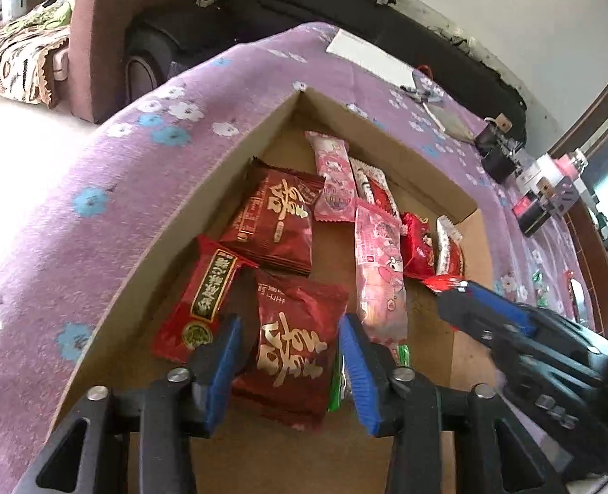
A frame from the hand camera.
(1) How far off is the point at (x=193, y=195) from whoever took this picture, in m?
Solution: 0.121 m
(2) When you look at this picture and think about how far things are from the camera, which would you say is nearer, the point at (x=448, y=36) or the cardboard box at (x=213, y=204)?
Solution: the cardboard box at (x=213, y=204)
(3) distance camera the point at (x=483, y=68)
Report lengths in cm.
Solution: 112.8 cm
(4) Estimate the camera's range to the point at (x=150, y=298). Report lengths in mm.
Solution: 111 mm
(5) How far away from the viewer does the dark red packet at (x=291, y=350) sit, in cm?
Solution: 11.9 cm
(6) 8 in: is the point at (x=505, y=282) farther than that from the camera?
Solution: yes
